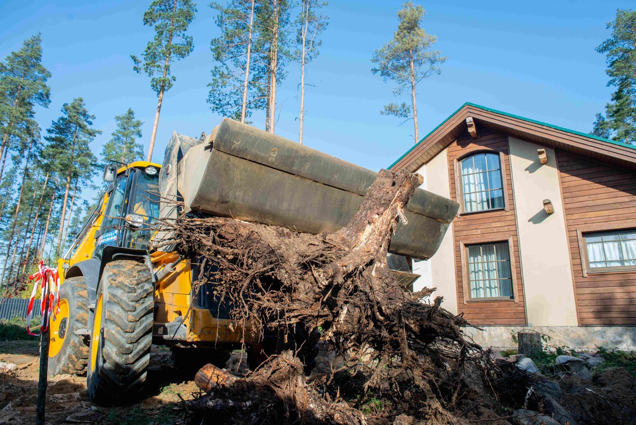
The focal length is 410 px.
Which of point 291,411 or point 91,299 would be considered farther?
point 91,299

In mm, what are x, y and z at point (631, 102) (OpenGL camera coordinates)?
(19785, 6932, -25609)

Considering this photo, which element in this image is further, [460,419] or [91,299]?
[91,299]

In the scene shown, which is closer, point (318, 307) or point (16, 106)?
point (318, 307)

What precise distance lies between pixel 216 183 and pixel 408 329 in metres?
2.03

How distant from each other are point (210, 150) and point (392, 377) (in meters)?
2.42

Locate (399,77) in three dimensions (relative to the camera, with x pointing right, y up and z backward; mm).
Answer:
(4197, 6959, -20969)

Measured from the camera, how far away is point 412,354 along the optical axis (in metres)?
3.08

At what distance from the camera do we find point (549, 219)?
9820 mm

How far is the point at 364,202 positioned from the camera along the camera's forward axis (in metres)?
4.02

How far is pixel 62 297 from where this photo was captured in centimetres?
534

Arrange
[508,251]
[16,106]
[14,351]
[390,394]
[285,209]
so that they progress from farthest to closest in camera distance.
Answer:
1. [16,106]
2. [508,251]
3. [14,351]
4. [285,209]
5. [390,394]

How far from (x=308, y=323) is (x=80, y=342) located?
10.7 feet

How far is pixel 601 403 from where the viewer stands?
401cm

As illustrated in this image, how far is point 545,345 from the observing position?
9.01 metres

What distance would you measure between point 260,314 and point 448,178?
9.34m

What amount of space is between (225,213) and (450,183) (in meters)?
9.08

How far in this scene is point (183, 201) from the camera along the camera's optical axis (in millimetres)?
3875

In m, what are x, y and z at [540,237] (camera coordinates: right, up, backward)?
(5.39, -0.61, -9.84)

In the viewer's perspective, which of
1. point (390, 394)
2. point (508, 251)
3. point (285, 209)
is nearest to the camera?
point (390, 394)

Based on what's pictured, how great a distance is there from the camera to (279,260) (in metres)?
3.35

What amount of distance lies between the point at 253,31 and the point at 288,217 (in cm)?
1691

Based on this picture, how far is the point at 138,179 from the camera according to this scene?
512cm
